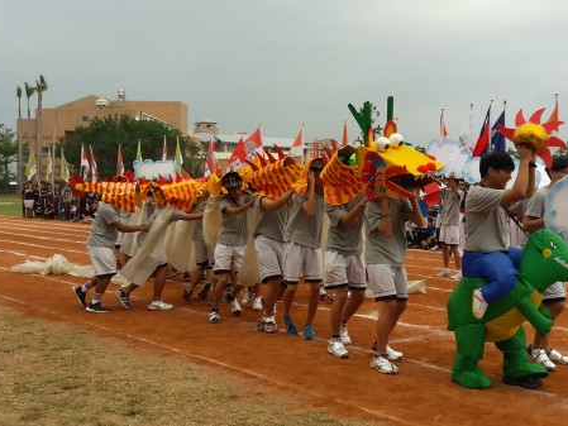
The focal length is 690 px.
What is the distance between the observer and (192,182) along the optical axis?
396 inches

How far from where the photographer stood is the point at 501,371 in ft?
21.0

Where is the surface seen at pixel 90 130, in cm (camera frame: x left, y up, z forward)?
(1882, 801, 6853)

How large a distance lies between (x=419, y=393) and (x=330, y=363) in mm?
1240

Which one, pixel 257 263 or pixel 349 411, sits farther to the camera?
pixel 257 263

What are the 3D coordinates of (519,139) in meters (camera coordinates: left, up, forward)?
(-1.89, 0.59, 5.47)

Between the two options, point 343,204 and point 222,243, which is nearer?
point 343,204

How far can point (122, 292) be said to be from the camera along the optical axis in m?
9.98

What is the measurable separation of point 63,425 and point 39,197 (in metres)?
35.1

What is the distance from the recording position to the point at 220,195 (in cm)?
905

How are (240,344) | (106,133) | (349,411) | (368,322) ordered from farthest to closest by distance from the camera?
(106,133), (368,322), (240,344), (349,411)

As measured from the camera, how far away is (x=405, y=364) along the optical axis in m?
6.59

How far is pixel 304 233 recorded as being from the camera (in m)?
7.82

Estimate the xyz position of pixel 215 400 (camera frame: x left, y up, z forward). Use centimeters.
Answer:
(53, -146, 544)

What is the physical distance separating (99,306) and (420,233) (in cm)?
1233

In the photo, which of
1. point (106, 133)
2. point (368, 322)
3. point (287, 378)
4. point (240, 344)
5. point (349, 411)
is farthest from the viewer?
point (106, 133)

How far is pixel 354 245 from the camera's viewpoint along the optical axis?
7146 millimetres

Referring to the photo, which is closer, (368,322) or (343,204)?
(343,204)

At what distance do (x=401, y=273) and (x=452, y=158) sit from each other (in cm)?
438

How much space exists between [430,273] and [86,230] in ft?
57.7

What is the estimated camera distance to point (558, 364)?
6580 mm

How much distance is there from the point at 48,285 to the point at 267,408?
26.3 ft

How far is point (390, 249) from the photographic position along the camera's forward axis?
21.2 feet
